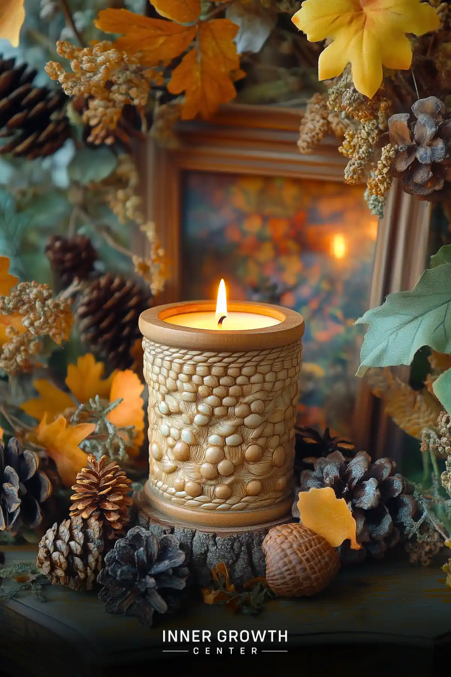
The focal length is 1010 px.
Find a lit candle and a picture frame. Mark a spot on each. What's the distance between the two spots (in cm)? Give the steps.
Lit candle: at (220, 410), depth ≈ 49.0 cm
Picture frame: at (282, 158), depth ≈ 56.6 cm
Difference across the image ≈ 14.0 cm
Depth difference = 56.6 - 49.0 = 7.6 cm
Distance = √(difference across the image² + depth difference²) = √(14.0² + 7.6²) = 15.9 cm
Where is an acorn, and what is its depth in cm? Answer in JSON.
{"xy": [298, 560], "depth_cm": 47.8}
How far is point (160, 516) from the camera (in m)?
0.512
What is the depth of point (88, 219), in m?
0.585
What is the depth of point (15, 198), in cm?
57.9
